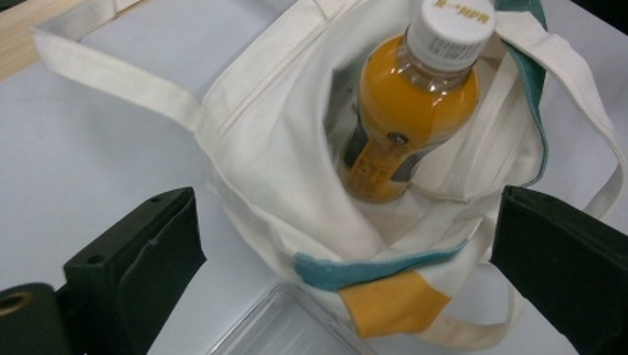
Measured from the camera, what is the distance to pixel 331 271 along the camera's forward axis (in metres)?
0.16

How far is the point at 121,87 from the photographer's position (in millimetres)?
202

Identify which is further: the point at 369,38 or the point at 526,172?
the point at 369,38

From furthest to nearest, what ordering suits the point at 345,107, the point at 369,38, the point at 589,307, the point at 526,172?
the point at 345,107 → the point at 369,38 → the point at 526,172 → the point at 589,307

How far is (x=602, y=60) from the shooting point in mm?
366

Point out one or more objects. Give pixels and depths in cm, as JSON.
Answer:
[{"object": "bottle", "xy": [406, 111], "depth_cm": 15.3}]

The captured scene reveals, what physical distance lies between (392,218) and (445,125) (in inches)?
4.94

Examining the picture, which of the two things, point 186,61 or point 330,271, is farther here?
point 186,61

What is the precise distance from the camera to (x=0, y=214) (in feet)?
0.78

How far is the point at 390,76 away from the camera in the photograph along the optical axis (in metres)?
0.15

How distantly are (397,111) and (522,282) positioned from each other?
91mm

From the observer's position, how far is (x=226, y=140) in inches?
9.82

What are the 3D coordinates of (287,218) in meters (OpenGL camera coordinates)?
(-0.016, -0.026, -0.205)

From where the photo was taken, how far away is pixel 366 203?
26.9 centimetres

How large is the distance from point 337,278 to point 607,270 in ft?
0.37

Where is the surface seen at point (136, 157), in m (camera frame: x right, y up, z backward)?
(-0.142, 0.016, -0.265)

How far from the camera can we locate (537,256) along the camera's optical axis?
80 mm

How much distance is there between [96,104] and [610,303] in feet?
1.09
